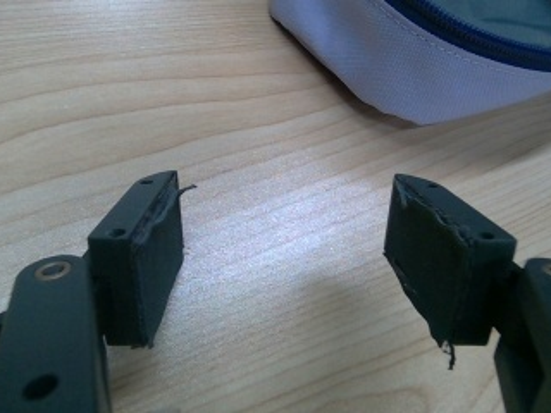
Of the point at (315, 274) and the point at (410, 289), the camera is closer to the point at (410, 289).
Of the point at (200, 141) and the point at (49, 264), the lower depth value goes to the point at (49, 264).
In camera coordinates, the point at (300, 357) has a depth of 0.102 m.
The distance separating the point at (49, 264) and the point at (315, 274) is roughly 0.073 m.
Taking depth into account, the point at (276, 222) and the point at (381, 236) are 0.038 m apart.
A straight line from the point at (300, 357) to the point at (410, 289) would be 0.035 m long.
